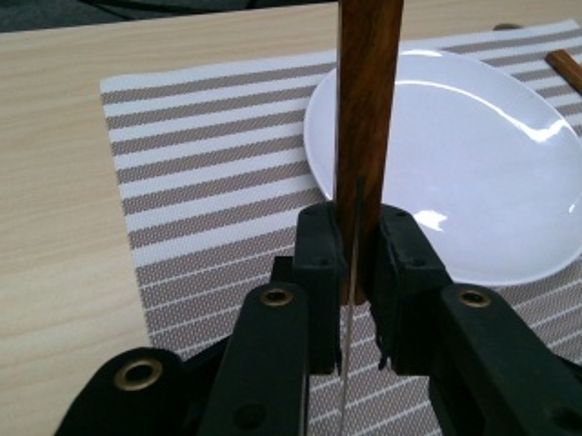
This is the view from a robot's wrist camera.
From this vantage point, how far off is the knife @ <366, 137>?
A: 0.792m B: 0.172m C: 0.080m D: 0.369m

C

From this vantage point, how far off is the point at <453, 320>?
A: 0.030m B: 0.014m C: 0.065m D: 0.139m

C

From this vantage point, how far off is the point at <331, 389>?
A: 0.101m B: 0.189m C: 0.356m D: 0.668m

B

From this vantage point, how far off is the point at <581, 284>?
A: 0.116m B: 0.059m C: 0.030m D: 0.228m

D

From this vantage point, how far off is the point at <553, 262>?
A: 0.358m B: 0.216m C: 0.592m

B

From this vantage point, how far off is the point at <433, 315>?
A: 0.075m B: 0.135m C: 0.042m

A

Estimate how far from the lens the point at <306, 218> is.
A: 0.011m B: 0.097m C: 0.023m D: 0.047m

B

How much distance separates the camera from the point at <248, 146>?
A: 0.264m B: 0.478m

A

